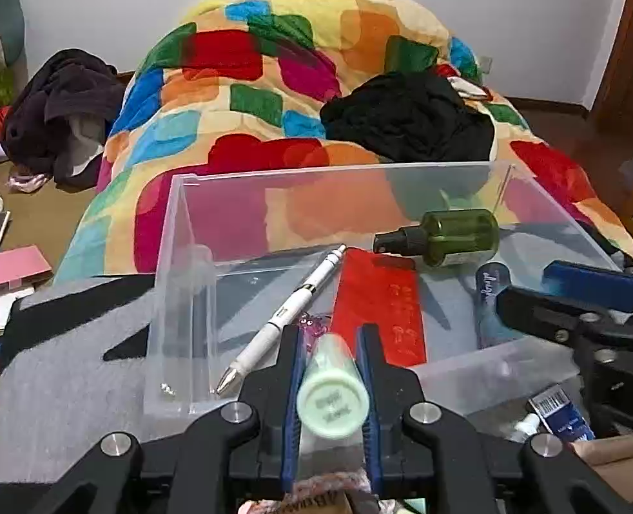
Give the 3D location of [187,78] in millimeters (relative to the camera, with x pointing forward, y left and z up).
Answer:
(650, 240, 326)

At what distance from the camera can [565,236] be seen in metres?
0.232

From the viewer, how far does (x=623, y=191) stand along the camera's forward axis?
1.446 meters

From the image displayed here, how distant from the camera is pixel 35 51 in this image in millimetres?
1226

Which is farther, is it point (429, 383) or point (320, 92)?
point (320, 92)

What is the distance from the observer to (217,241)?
0.277m

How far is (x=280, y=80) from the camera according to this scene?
69.7cm

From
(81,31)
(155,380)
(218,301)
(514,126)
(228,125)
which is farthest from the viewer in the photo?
(81,31)

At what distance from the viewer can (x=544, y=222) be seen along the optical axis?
25.3 cm

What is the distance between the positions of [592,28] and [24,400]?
8.744 ft

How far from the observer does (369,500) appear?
6.56 inches

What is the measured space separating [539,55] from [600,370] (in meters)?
2.308

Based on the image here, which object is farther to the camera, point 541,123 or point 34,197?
point 541,123

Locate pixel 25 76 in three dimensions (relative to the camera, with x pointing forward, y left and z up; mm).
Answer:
(1293, 1332, 787)

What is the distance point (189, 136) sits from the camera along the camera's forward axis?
0.557m

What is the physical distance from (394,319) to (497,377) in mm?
77

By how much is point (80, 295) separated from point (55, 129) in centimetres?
67.1

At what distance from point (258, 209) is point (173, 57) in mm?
582

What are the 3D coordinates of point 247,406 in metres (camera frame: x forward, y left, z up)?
(0.080, 0.015, -0.032)

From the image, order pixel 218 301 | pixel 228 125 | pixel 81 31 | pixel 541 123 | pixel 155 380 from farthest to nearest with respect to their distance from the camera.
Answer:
pixel 541 123
pixel 81 31
pixel 228 125
pixel 218 301
pixel 155 380

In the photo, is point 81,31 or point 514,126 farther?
point 81,31

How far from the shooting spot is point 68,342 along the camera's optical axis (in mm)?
222

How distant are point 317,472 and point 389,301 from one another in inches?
4.58
